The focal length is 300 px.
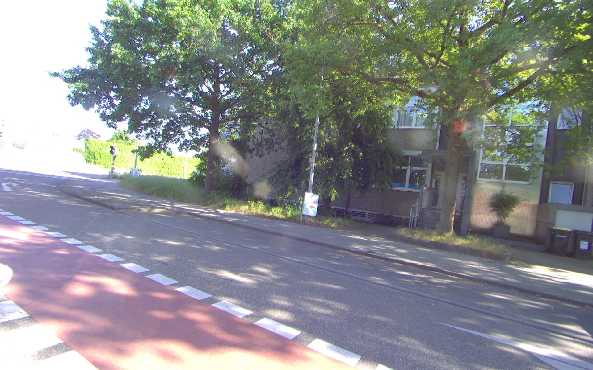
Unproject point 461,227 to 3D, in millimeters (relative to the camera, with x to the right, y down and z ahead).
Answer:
(7897, 1603, 14739)

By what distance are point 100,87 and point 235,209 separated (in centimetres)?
740

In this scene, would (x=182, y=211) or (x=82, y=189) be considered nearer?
(x=182, y=211)

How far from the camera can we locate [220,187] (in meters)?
18.0

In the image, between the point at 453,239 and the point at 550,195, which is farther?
the point at 550,195

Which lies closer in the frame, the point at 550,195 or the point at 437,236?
the point at 437,236

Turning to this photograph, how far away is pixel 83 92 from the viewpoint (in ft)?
44.0

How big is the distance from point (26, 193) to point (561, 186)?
2493 centimetres

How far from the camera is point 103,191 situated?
16.3 metres

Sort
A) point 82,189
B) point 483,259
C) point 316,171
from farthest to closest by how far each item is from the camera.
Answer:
point 82,189 > point 316,171 > point 483,259

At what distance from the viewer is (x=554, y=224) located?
40.8 ft

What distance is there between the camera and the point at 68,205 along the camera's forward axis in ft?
35.4

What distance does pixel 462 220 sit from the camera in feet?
50.1

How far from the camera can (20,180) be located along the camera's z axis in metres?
18.3

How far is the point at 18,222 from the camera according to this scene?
6999 mm

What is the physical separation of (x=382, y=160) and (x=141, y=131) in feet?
50.6

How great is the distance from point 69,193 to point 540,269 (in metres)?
18.2

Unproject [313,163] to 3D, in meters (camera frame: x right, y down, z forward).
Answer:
(0.65, -1.15, 12.14)

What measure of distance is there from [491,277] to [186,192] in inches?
541

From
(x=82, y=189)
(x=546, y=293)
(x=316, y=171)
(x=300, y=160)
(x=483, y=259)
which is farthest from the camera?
(x=82, y=189)

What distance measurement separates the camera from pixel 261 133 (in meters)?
21.2

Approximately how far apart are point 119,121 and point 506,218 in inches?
816

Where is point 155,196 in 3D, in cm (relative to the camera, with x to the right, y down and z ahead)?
(-769, 17, 1650)
